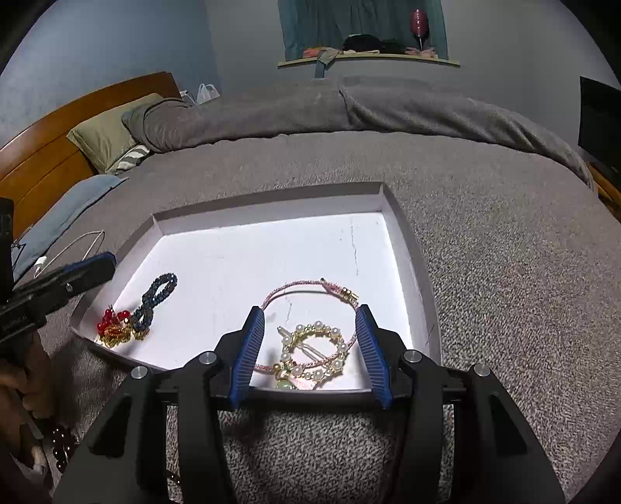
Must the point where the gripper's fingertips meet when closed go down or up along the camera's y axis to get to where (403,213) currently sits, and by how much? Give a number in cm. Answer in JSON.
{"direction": "up", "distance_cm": 6.9}

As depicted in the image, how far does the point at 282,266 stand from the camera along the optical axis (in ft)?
0.667

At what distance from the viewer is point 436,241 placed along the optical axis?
0.198 metres

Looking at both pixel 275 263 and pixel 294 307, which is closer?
pixel 294 307

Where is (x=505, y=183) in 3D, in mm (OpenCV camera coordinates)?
(305, -110, 263)

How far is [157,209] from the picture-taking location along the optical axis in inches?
14.94

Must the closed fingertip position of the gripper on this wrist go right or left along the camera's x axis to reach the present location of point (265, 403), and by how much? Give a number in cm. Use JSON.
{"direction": "left", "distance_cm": 2.5}

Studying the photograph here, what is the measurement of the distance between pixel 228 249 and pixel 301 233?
0.078 meters

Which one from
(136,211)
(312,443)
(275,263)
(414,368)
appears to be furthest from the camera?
(136,211)

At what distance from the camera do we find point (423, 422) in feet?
0.154

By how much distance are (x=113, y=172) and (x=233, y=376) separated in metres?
1.212

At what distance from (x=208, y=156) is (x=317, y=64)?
1734mm

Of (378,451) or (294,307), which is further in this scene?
(294,307)

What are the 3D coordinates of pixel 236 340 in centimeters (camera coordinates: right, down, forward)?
(-2.9, 3.5, 9.0)

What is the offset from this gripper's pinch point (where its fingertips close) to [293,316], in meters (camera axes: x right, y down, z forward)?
(-0.011, 0.006, 0.032)

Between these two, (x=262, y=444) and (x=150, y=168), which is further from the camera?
(x=150, y=168)

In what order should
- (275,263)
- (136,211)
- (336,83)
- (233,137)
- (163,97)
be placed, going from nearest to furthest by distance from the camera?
(275,263), (136,211), (233,137), (336,83), (163,97)

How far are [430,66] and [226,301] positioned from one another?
2273mm

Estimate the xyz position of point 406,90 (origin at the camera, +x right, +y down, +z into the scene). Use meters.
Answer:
(0.268, -0.445, 0.496)

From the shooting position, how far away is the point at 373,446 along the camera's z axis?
3.41 inches

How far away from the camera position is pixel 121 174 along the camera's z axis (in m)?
0.783

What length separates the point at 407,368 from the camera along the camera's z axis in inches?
2.81

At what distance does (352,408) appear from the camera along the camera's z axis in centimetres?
10.6

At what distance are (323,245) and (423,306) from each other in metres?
0.110

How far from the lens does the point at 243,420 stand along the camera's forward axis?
0.348ft

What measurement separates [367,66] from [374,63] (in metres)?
0.075

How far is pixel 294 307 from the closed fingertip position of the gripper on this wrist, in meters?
0.039
